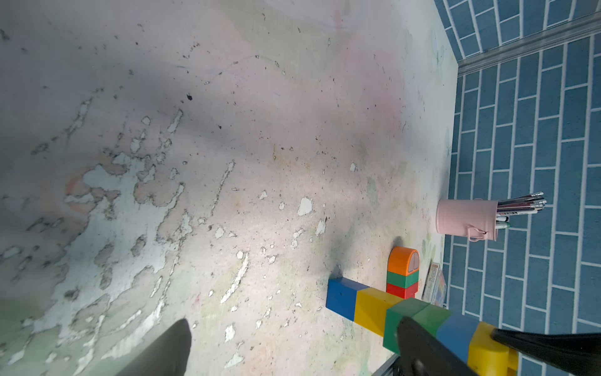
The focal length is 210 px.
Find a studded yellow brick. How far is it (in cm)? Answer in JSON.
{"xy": [374, 300], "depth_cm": 21.7}
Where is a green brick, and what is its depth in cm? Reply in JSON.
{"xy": [397, 279], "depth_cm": 35.5}
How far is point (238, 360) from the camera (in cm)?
17.8
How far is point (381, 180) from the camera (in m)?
0.337
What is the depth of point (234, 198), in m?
0.169
